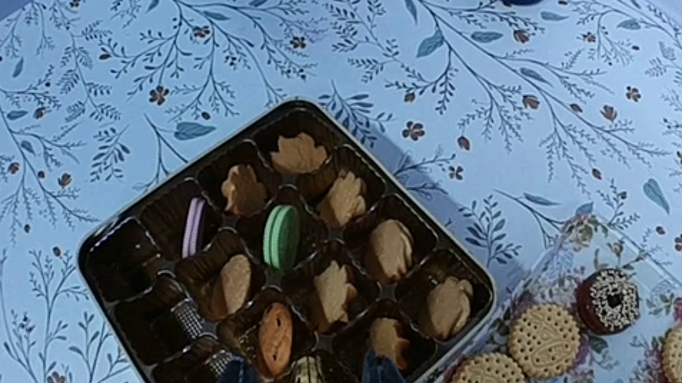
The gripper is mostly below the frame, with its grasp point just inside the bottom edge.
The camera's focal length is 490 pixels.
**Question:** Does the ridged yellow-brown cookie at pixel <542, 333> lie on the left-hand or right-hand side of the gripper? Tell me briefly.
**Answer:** Right, no doubt.

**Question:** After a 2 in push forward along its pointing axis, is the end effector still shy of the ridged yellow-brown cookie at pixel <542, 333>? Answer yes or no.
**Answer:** Yes.

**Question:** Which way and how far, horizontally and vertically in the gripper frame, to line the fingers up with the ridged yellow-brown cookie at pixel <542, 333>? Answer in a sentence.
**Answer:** It's 5.7 in to the right and 5.4 in down in the gripper's frame.

